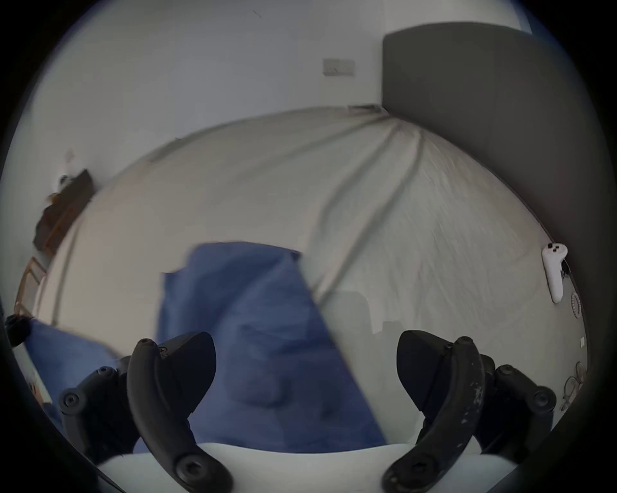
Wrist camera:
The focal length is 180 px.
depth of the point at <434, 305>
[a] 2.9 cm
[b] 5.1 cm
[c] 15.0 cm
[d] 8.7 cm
c
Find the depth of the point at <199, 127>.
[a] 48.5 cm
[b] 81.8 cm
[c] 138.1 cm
b
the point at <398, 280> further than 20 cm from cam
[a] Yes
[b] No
b
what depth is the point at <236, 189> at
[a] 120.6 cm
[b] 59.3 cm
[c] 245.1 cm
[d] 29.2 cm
d
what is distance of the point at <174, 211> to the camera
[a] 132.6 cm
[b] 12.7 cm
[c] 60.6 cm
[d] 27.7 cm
d
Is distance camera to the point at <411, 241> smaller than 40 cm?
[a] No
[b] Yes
b
